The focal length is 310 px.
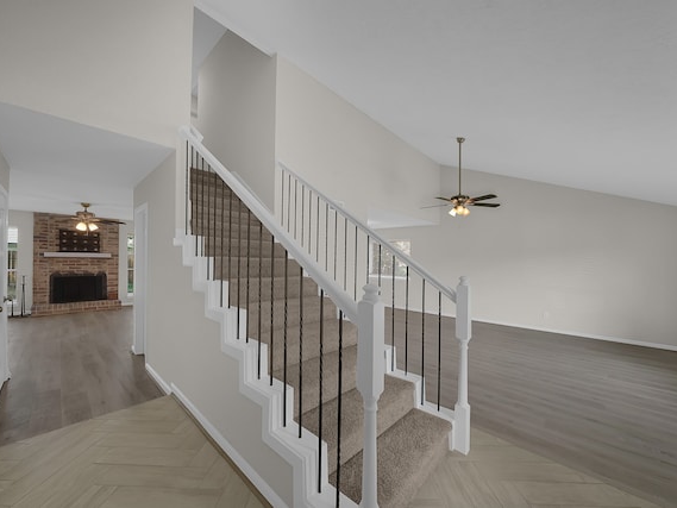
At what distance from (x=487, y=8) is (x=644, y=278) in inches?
219

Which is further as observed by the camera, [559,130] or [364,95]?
[364,95]

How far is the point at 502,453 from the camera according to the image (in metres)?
2.10

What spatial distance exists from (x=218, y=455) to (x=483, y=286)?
6196 mm

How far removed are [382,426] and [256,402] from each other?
0.79m

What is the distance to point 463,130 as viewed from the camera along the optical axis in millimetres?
4167

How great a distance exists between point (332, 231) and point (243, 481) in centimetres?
288

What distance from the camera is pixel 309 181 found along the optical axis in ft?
12.5

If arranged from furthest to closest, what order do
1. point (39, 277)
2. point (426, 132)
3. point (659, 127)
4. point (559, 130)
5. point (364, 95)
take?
point (39, 277)
point (426, 132)
point (364, 95)
point (559, 130)
point (659, 127)

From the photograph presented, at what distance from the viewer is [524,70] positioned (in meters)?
2.41

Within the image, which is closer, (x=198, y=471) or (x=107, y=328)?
(x=198, y=471)

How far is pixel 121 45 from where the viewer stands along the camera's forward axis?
238 cm

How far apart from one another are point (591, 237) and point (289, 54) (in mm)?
5815

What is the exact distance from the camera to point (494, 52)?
2.33 m

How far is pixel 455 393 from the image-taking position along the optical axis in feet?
9.98

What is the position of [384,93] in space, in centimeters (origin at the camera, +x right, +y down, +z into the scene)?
(55, -191, 367)

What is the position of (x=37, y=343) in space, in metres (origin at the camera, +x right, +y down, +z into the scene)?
(-4.32, 1.28, 4.41)

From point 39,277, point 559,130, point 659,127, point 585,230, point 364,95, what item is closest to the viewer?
point 659,127

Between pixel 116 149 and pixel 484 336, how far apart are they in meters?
5.83

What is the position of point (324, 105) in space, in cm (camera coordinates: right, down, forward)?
(-19, -191, 397)

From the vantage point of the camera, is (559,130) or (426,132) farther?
(426,132)

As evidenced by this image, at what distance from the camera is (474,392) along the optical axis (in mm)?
3138

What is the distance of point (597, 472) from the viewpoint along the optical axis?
199 centimetres
